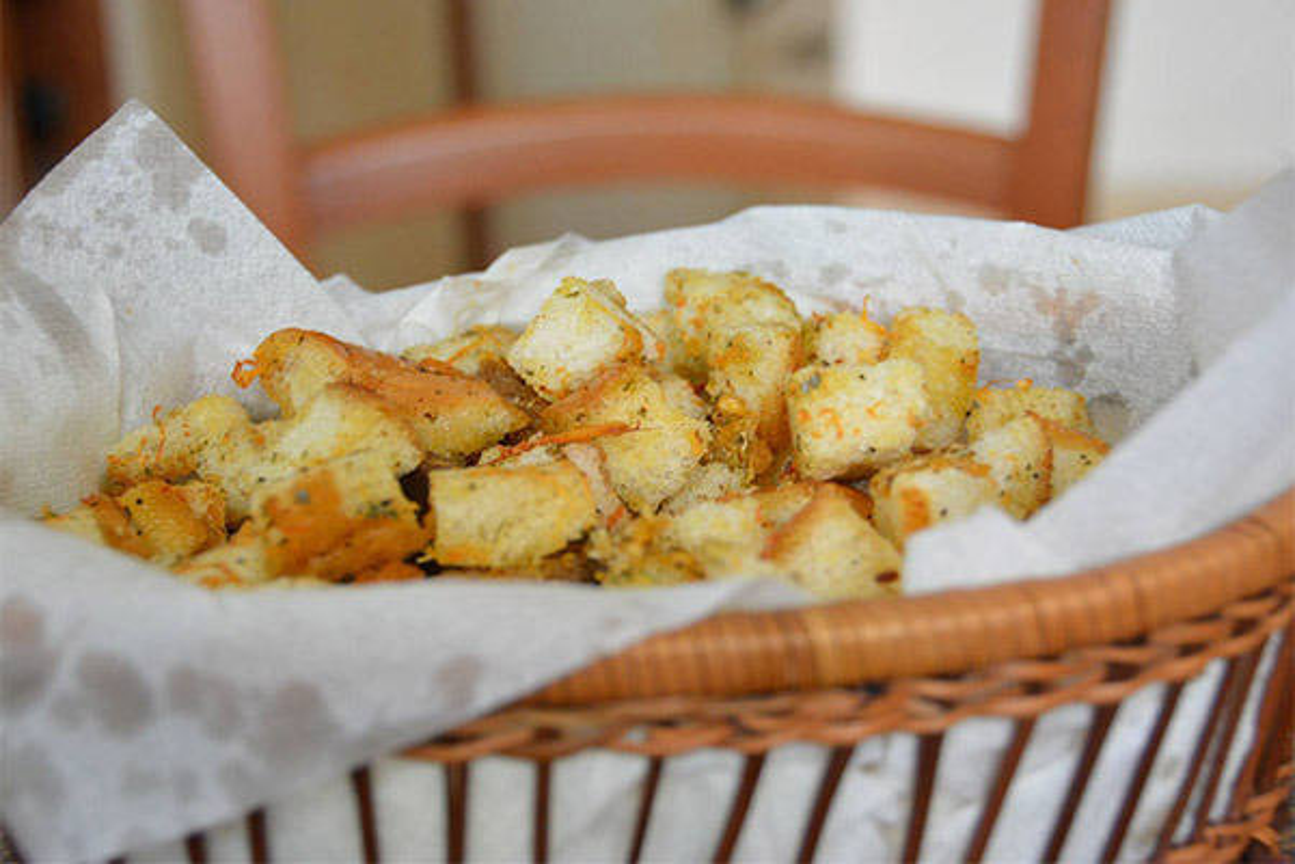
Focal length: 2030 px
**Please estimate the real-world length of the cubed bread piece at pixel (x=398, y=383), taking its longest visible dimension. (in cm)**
Somewhere around 4.7 centimeters.

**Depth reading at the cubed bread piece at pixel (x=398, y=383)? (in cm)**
Estimated at 34.4 centimeters.

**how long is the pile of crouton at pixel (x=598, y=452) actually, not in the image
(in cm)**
17.4 centimeters, roughly.

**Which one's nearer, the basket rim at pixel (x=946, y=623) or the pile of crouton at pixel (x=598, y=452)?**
Looks like the basket rim.

